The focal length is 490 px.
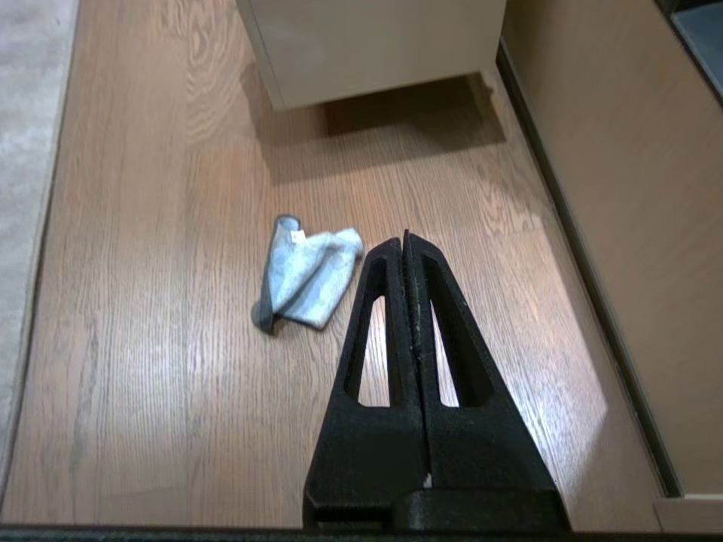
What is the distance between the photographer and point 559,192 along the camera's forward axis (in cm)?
77.8

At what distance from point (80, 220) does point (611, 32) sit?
34.80 inches

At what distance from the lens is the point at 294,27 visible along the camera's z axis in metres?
0.68

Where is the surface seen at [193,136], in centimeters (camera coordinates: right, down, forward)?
(-32.9, -26.3, 94.1)

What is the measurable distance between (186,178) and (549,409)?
2.384 ft

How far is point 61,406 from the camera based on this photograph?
28.97 inches

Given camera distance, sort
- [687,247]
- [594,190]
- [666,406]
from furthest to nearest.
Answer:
[594,190]
[666,406]
[687,247]

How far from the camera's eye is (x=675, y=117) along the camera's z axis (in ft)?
1.55

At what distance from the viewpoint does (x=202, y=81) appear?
3.287 feet

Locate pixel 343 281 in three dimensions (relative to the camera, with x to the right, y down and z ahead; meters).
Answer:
(-0.031, 0.014, 0.757)

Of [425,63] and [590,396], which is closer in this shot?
[590,396]

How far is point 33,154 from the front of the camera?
37.49 inches

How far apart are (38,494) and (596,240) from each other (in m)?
0.88

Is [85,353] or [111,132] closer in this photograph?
[85,353]

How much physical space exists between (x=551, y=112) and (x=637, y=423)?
0.47 metres

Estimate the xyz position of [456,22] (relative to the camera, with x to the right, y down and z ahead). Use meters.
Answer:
(0.139, -0.370, 0.715)

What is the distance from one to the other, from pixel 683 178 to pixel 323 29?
19.61 inches

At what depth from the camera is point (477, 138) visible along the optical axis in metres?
0.88

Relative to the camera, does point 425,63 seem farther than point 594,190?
Yes

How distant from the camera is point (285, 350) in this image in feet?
2.43

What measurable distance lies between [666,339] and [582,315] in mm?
171

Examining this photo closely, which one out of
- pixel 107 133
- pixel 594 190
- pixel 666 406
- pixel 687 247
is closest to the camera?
pixel 687 247

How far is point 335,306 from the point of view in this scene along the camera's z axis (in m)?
0.76
